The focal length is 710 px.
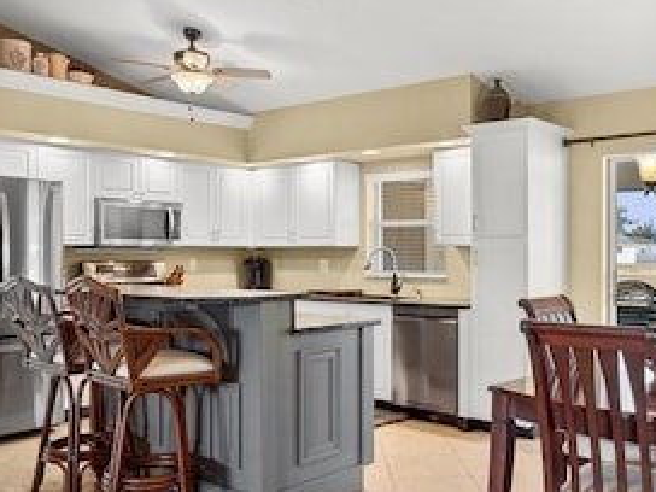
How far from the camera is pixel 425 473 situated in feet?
13.4

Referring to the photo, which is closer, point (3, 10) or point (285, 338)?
point (285, 338)

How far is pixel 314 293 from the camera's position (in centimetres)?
626

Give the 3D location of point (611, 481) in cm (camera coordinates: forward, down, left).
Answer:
(228, 79, -95)

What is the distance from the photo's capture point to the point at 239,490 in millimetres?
3422

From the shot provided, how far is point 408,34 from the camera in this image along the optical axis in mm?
4753

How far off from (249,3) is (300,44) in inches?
22.6

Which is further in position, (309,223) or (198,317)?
(309,223)

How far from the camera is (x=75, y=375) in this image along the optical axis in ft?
12.3

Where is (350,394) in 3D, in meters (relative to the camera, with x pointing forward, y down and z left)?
(3.75, 0.78, -0.14)

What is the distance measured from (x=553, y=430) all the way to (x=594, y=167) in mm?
3231

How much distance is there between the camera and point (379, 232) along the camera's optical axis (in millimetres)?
6345

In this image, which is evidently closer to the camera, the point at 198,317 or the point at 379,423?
the point at 198,317

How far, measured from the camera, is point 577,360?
2082mm

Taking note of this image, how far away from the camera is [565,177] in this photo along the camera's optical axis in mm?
5122

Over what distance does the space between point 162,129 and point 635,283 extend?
404cm

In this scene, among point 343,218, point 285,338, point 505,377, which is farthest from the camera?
point 343,218

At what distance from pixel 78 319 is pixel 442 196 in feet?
9.93

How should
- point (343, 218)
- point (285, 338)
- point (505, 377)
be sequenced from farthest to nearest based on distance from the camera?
point (343, 218) > point (505, 377) > point (285, 338)

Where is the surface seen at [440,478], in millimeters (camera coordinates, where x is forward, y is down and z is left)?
(3970, 1317, -650)

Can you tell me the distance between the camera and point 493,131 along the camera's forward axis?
16.0 feet

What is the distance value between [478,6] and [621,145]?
1.49m

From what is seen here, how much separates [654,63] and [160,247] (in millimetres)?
4314
